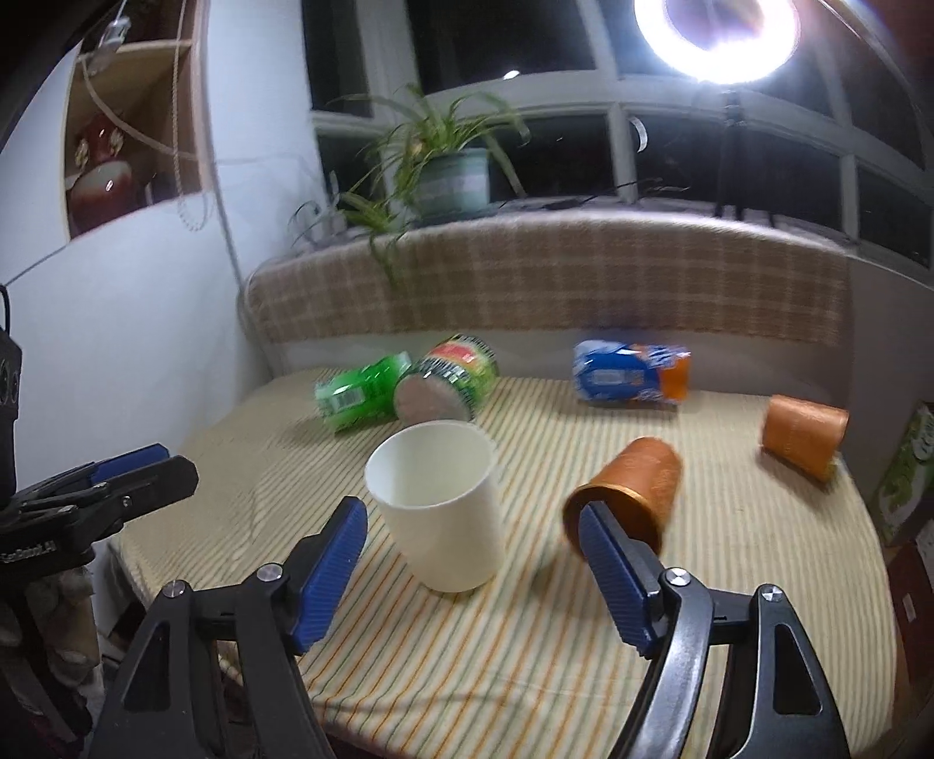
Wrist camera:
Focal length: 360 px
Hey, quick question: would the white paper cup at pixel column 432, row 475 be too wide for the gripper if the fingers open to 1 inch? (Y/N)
Y

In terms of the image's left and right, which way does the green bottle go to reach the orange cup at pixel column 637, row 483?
right

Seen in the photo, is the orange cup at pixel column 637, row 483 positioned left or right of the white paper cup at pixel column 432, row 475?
right

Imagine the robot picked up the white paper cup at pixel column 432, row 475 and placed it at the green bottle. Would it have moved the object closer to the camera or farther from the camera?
farther

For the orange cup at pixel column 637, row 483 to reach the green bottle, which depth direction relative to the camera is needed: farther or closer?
farther

